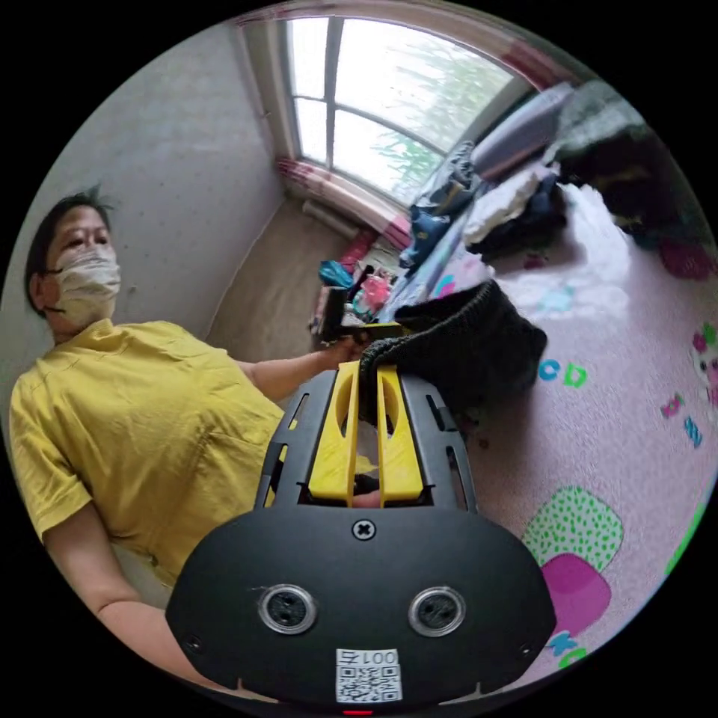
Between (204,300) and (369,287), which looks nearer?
(369,287)

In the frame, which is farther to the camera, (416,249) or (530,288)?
(416,249)

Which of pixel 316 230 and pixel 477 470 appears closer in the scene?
pixel 477 470

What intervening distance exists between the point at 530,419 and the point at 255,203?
396.9cm

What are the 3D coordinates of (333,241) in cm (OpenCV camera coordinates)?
(-48.5, -217.7, 332.1)

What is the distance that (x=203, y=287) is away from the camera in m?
2.695

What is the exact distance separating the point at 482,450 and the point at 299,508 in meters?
0.412

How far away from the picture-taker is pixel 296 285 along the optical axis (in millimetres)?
3436

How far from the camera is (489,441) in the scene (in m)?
0.344

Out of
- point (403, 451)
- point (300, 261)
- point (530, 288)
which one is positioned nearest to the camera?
point (403, 451)

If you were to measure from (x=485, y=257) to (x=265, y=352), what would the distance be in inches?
147.89

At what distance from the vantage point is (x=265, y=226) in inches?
125.10

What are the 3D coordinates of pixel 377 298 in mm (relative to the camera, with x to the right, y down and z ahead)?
(157, -668, 2015)

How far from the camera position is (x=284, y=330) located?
141.45 inches

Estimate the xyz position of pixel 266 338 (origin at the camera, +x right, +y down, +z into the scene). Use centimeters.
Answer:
(-173.7, -49.7, 360.4)

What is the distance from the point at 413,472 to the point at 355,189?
3409mm

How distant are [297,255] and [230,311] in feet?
5.357

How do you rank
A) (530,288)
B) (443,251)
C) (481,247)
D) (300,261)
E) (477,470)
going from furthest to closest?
(300,261) → (443,251) → (481,247) → (530,288) → (477,470)

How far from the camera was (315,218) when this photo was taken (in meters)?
3.195

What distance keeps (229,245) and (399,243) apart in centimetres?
268.2

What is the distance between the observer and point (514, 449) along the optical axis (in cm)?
28.3

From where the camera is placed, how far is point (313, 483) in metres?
0.061

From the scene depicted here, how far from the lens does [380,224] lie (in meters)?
2.609
